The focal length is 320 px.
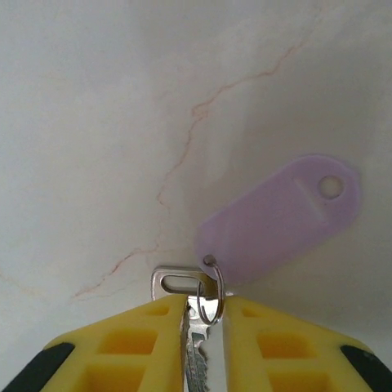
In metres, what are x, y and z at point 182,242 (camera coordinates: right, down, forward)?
(-0.004, 0.014, 0.099)

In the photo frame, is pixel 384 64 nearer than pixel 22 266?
Yes

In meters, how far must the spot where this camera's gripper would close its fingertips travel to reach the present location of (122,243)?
0.035

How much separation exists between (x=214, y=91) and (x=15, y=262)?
0.331 ft

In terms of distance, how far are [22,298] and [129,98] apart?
0.094 m

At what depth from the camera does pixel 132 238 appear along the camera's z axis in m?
0.104

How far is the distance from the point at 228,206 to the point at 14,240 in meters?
0.085

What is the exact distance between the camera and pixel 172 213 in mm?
97

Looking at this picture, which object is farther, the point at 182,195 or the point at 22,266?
the point at 22,266

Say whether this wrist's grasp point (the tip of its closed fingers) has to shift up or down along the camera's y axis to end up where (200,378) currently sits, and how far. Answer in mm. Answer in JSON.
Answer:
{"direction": "down", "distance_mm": 30}

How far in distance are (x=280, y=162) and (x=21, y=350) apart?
13.5 centimetres

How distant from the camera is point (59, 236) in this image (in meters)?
0.114

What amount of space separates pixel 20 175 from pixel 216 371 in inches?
3.74

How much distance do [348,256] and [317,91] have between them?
4.3 cm

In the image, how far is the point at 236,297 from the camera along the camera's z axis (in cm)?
8.7

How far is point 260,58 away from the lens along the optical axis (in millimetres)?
78

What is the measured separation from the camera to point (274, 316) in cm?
7.6

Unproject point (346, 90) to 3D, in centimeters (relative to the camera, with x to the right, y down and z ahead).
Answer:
(3.5, -2.5, 7.4)

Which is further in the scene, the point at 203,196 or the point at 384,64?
the point at 203,196

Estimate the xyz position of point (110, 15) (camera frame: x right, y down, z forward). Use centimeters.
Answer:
(-2.3, -4.9, 8.6)

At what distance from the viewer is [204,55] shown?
82 mm

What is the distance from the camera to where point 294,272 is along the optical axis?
0.296ft

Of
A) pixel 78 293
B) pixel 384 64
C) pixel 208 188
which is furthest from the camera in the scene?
pixel 78 293

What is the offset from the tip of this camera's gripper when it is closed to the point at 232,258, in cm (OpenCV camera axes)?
(0.8, -1.5, 0.1)

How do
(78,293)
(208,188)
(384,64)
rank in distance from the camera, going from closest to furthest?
1. (384,64)
2. (208,188)
3. (78,293)

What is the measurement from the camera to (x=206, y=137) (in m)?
0.087

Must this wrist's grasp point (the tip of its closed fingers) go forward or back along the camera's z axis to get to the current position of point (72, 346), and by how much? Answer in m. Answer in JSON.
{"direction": "back", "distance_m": 0.030}
